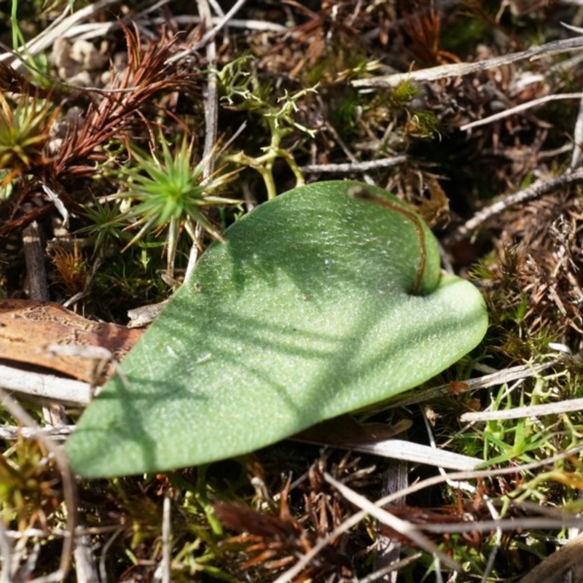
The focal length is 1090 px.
1. What's the depth to the white twig at 392,522?
A) 3.8 in
B) 2.0 in
C) 7.2 in
A
2. Using depth, how far is point 312,20 from the white twig at 392,522?
A) 2.5 in
B) 1.6 in
C) 3.8 in
A
3. What is the distance between the camera and the bare stick at 354,165?
A) 2.4 in
B) 4.9 in
B
4. Is the fuzzy leaf surface nearer than 2.6 in to the camera or not?
A) No
B) Yes
A
5. Need the closer of point 95,216 and point 80,468 to the camera.
A) point 80,468
B) point 95,216
A
6. Seen from the camera, which is farther off, point 83,339 or point 312,20?
A) point 83,339
B) point 312,20
B
7. what's the real distance the fuzzy leaf surface at 282,336 to the bare stick at 354,165
1.1 in
